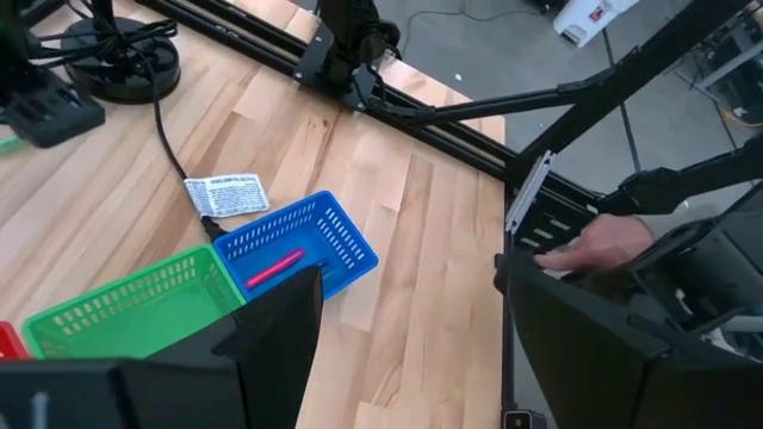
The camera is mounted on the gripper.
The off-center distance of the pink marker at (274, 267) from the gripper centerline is 142 millimetres left.
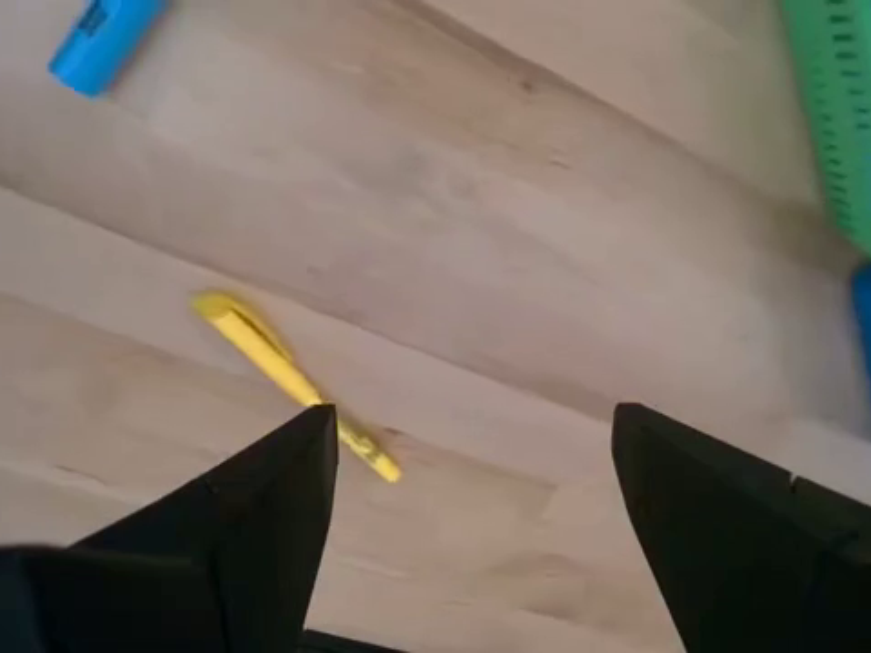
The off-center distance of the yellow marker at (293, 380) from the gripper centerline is 77 millimetres left.
